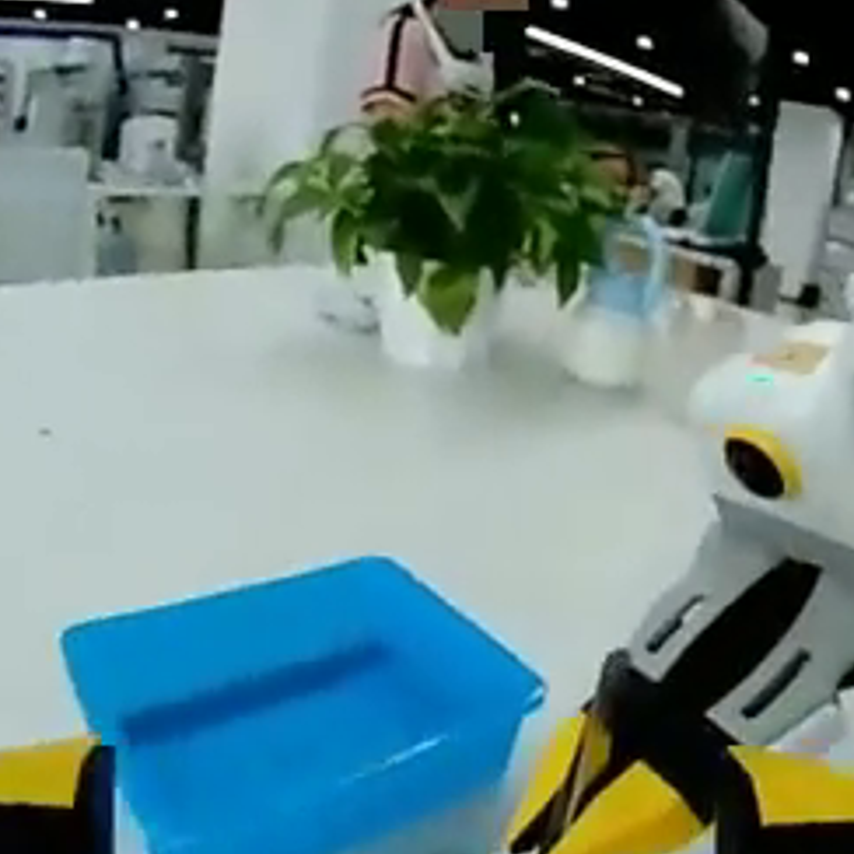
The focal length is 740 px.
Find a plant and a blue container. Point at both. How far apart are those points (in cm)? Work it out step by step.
Plant: at (470, 187), depth ≈ 73.1 cm
Blue container: at (306, 712), depth ≈ 31.7 cm
Difference across the image ≈ 37.5 cm
Depth difference = 73.1 - 31.7 = 41.4 cm
Total distance = sqrt(difference across the image^2 + depth difference^2) = sqrt(37.5^2 + 41.4^2) = 55.9 cm
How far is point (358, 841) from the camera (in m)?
0.251
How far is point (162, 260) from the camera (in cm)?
378.3
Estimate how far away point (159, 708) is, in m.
0.300
